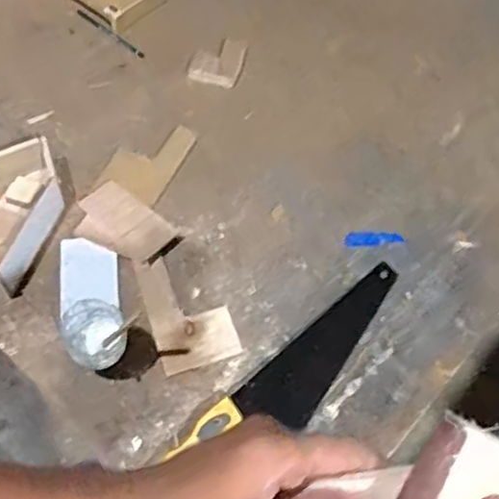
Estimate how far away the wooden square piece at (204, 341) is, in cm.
76.4
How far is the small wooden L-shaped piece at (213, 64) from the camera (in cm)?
98.5
